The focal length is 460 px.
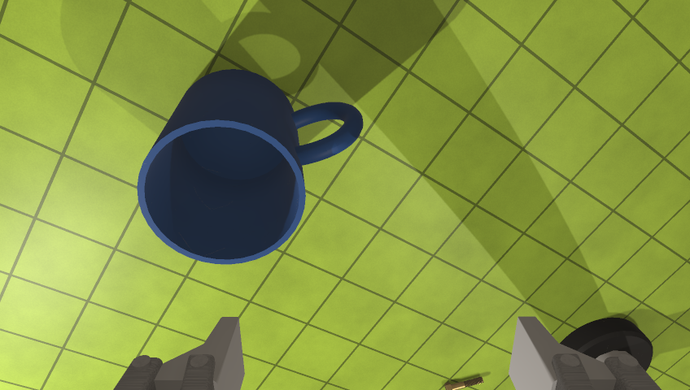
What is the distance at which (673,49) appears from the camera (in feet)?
1.008

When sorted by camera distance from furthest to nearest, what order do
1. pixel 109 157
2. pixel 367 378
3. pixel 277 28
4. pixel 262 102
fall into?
pixel 367 378 → pixel 109 157 → pixel 277 28 → pixel 262 102

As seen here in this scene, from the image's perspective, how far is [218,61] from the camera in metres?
0.272

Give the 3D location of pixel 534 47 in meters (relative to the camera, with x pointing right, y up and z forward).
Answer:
(0.120, 0.094, 0.294)

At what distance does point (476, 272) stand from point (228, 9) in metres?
0.267

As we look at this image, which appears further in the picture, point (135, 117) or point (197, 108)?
point (135, 117)

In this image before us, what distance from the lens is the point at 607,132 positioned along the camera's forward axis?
330mm

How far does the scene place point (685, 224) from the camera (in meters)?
0.382

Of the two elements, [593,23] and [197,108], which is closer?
[197,108]

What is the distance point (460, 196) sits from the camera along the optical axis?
13.35 inches

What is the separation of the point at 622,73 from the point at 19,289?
0.442 m

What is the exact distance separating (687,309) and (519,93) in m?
0.297

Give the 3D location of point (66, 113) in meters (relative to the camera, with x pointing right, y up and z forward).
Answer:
(-0.165, 0.048, 0.274)

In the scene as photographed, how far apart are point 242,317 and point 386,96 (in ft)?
0.671

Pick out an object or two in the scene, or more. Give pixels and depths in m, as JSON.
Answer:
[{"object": "mug", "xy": [234, 170], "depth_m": 0.301}, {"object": "bolt", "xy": [463, 383], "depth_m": 0.430}]

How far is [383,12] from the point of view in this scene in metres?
0.272

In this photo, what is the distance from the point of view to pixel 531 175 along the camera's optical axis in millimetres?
339

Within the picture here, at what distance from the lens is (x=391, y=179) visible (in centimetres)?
32.5
